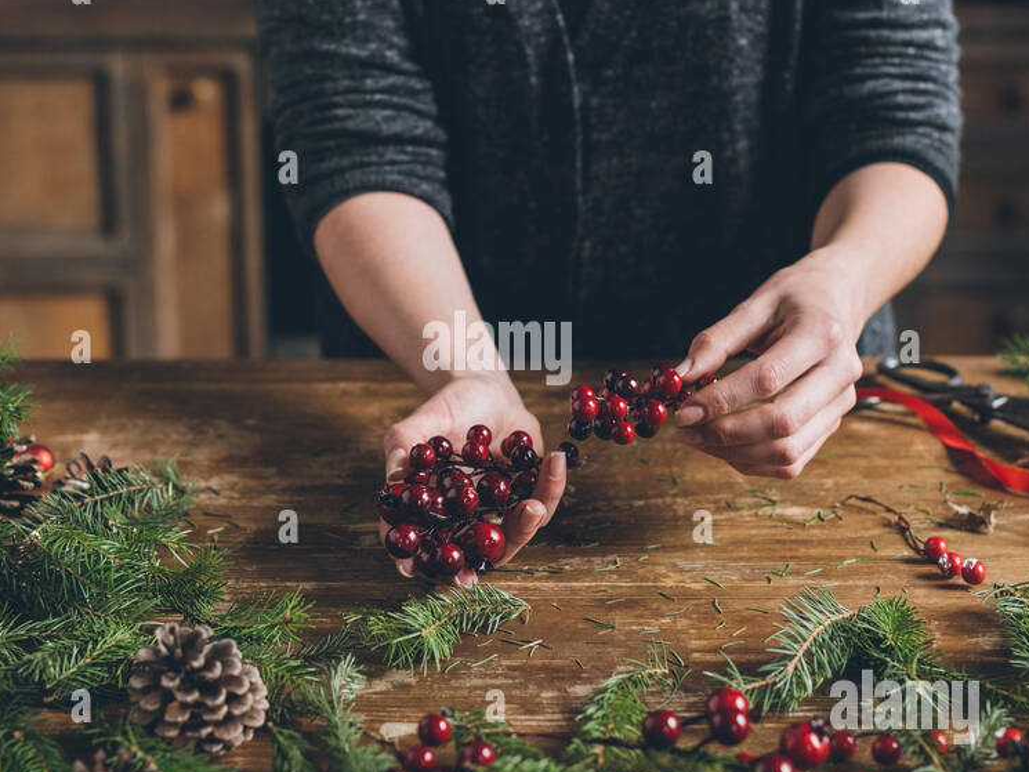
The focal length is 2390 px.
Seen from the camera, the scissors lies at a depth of 1.34 m.
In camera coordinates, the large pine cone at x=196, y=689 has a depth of 1.00 m.
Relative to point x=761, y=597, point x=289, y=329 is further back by 1.56 m.
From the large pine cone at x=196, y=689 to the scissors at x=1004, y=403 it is 0.54 m.
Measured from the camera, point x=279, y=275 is 2.65 m away.
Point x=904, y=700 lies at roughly 1.03 m from the camera.
